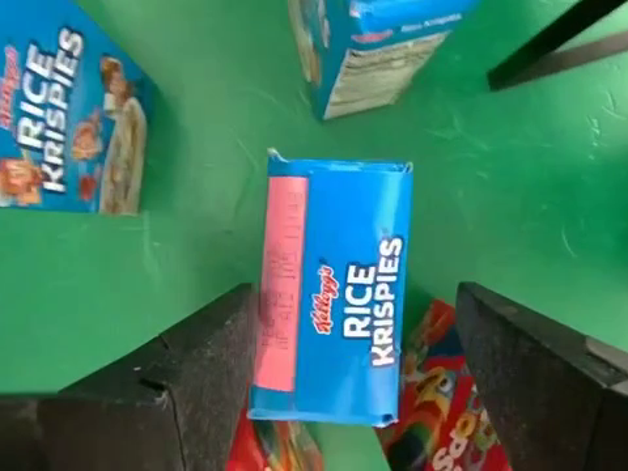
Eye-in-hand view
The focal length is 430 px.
### Measure how far the blue cereal box @ (332, 291) is from the gripper's fingertips. A rough figure will do.
1 centimetre

